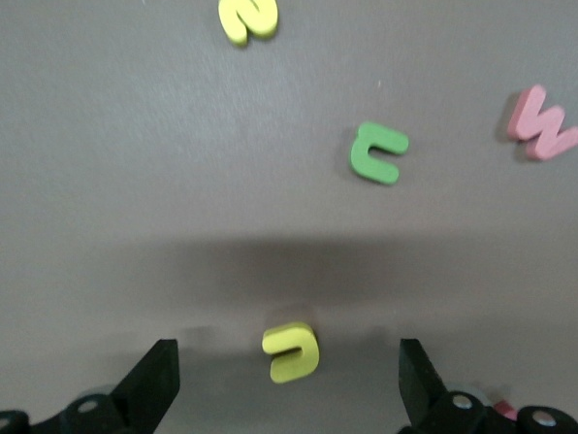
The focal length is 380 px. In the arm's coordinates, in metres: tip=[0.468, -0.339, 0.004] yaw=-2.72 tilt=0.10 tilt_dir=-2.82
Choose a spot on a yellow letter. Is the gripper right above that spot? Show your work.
Yellow letter: pixel (240, 12)
Spot straight below the gripper: (289, 338)
Error right in the image: about -0.017 m
Error up in the image: about 0.145 m
Image right, in the arm's axes = (cos(yaw), sin(yaw)) = (cos(-2.72), sin(-2.72)) = (-0.912, -0.409)
Image up, in the arm's axes = (-sin(yaw), cos(yaw)) = (0.409, -0.912)
Move = error right * image right + error up * image up = -0.017 * (-0.912, -0.409) + 0.145 * (0.409, -0.912) = (0.075, -0.125) m
Target = tip + move = (0.468, -0.339) + (0.075, -0.125) = (0.543, -0.464) m
Distance to move = sqrt(0.075^2 + (-0.125)^2) = 0.146 m
Lined up (within 0.02 m)? 0.146 >= 0.02, so no
